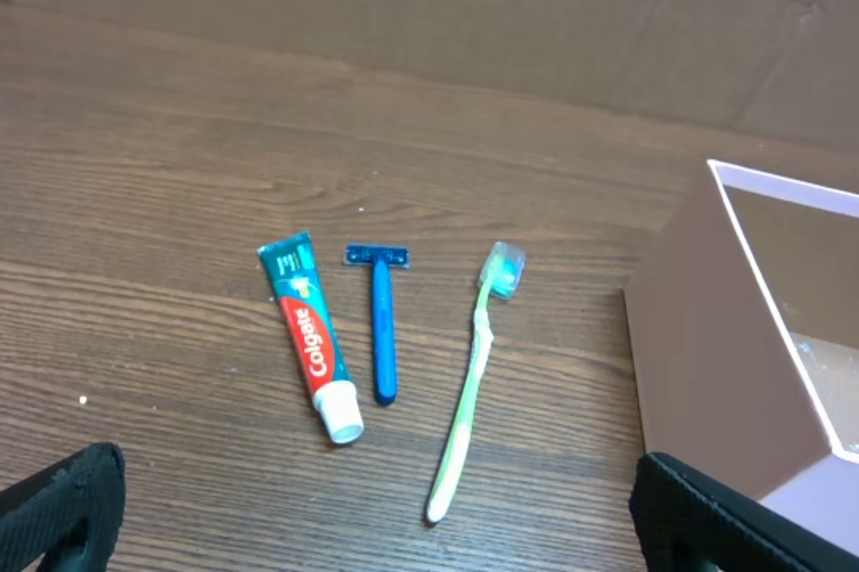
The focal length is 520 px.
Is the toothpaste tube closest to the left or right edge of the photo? left
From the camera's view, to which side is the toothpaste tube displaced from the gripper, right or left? left
